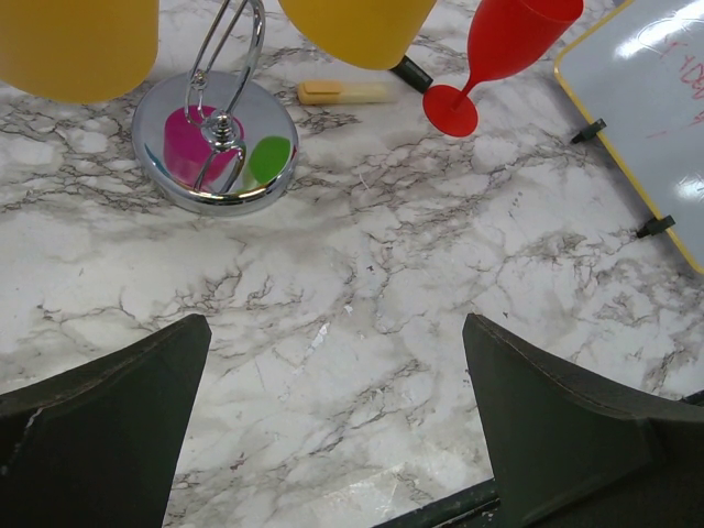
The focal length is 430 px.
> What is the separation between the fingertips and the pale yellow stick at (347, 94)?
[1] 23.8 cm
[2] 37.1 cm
2
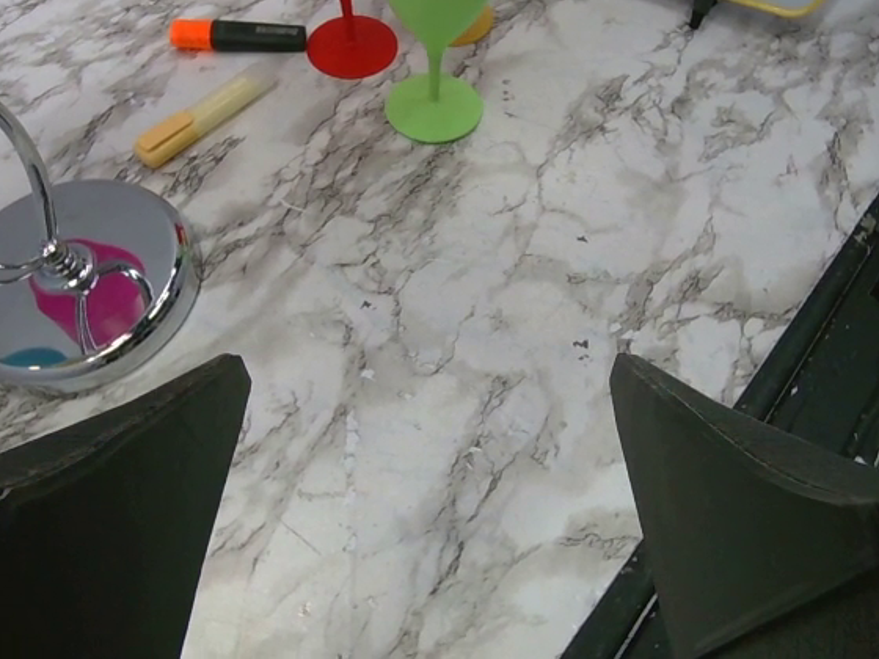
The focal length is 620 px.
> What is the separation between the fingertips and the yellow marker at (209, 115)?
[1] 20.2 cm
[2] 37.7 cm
2
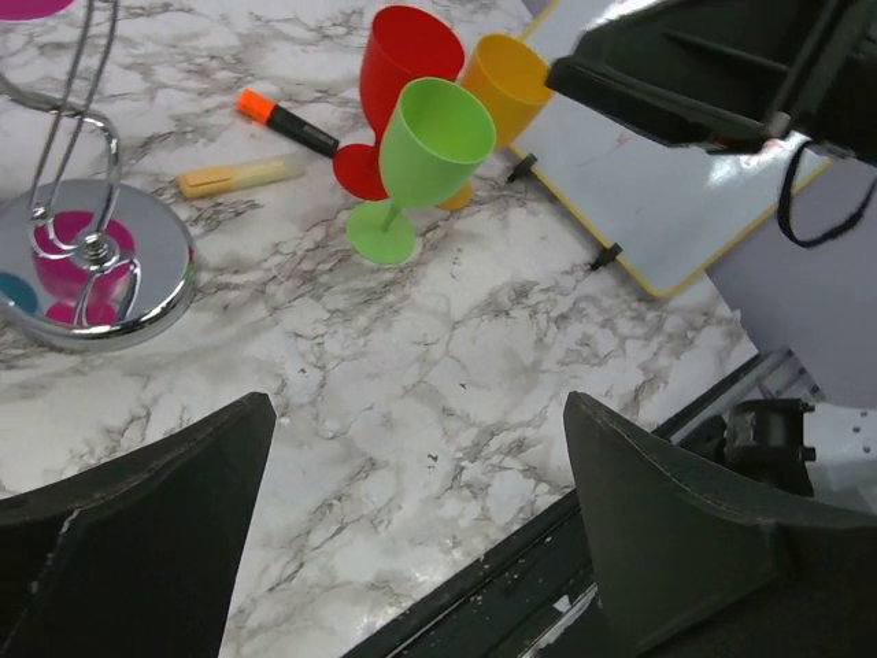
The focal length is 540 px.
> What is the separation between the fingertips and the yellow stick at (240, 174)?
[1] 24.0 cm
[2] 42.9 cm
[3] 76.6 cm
2
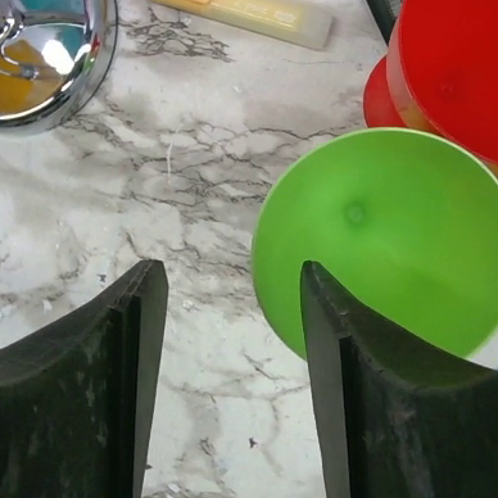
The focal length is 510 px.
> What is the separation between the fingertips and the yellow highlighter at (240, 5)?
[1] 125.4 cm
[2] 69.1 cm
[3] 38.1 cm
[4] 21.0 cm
4
